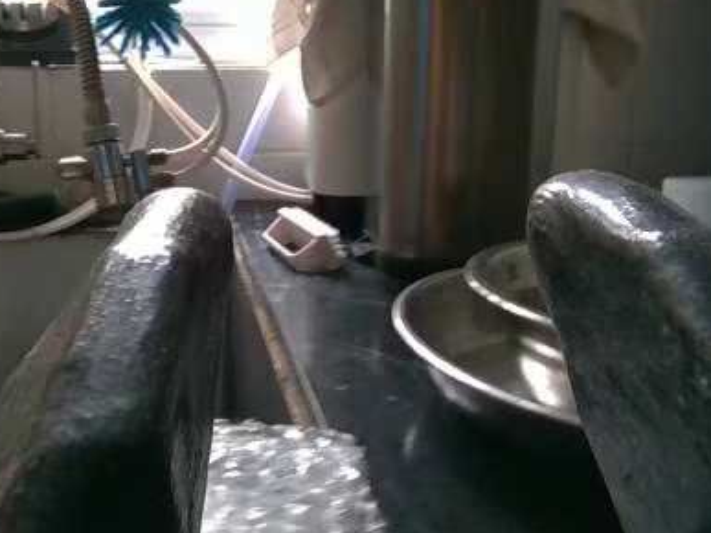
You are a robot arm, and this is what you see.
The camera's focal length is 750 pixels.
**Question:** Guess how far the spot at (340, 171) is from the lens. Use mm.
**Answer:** 529mm

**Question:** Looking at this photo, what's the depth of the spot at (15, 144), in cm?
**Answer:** 56.0cm

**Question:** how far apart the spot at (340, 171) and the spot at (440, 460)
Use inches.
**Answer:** 12.0in

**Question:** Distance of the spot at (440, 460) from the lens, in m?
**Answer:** 0.259m

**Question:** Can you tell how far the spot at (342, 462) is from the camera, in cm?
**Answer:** 21.1cm

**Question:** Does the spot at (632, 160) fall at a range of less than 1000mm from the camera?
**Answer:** Yep

